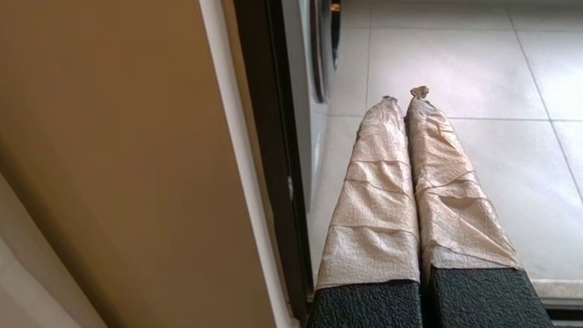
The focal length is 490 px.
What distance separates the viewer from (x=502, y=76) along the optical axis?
1.70 m

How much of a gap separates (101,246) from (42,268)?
8.3 centimetres

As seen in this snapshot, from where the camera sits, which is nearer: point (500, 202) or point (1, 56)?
point (1, 56)

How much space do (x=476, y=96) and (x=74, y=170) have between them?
1.36 meters

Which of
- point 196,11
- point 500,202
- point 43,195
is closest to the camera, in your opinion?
point 196,11

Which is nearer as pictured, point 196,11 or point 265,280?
point 196,11

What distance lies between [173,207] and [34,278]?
244 mm

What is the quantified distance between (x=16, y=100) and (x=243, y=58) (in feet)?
0.87

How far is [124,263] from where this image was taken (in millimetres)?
831

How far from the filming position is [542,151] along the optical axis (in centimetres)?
142.3

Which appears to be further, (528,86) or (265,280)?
(528,86)

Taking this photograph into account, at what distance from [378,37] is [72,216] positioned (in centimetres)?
149.5

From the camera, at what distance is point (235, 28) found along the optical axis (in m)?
0.56

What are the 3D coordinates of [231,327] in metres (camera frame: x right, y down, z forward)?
(-0.104, 0.302, 0.930)

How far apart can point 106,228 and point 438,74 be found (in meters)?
1.35

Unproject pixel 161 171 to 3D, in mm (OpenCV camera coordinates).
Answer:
(-161, 10, 646)

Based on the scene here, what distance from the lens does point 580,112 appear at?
1.53 m

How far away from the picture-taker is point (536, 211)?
4.170ft

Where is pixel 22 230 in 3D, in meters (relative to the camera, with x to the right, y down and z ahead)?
(-0.368, 0.091, 0.731)

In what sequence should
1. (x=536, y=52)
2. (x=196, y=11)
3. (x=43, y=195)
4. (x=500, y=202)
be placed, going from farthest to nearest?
(x=536, y=52), (x=500, y=202), (x=43, y=195), (x=196, y=11)

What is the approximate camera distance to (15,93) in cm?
59.7

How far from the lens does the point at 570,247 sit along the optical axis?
1.18 m

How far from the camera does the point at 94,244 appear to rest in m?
0.81
